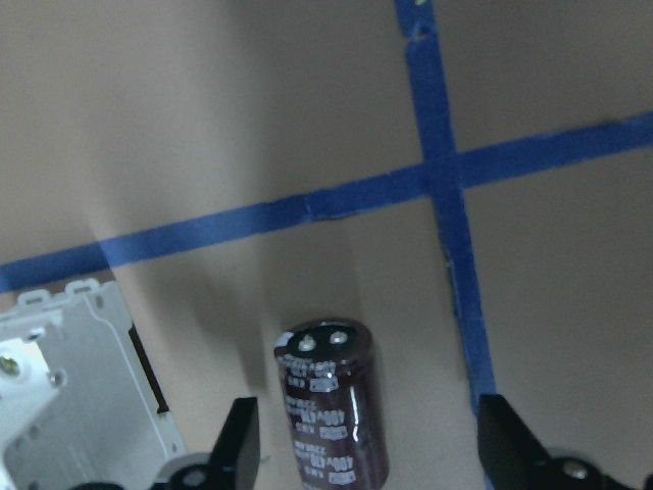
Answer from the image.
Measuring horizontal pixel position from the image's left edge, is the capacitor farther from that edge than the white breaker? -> Yes.
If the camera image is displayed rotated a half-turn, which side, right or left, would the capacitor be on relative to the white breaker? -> Left.
